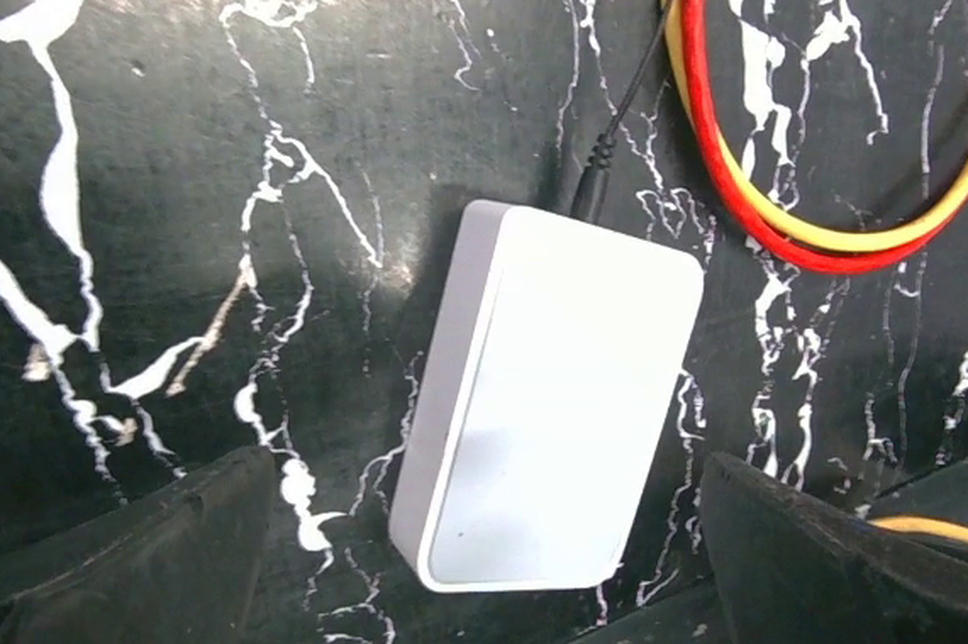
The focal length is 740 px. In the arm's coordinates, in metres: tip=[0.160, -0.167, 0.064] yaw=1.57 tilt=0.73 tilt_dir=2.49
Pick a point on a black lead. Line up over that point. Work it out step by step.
Black lead: at (604, 136)
Going straight down, the gripper lands at: (385, 388)
Gap right in the picture ~ 0.057 m
Gap up in the picture ~ 0.065 m
Picture right, in the arm's axes = (cos(yaw), sin(yaw)) = (cos(1.57), sin(1.57)) = (0.001, 1.000)
Picture up, in the arm's axes = (-sin(yaw), cos(yaw)) = (-1.000, 0.001)
Move = gap right * picture right + gap up * picture up = 0.057 * (0.001, 1.000) + 0.065 * (-1.000, 0.001) = (-0.065, 0.057) m
New position = tip + move = (0.160, -0.167) + (-0.065, 0.057) = (0.095, -0.110) m
Length of the move = sqrt((-0.065)**2 + 0.057**2) = 0.086 m
Lined up before the move (within 0.02 m)? 0.086 >= 0.02, so no
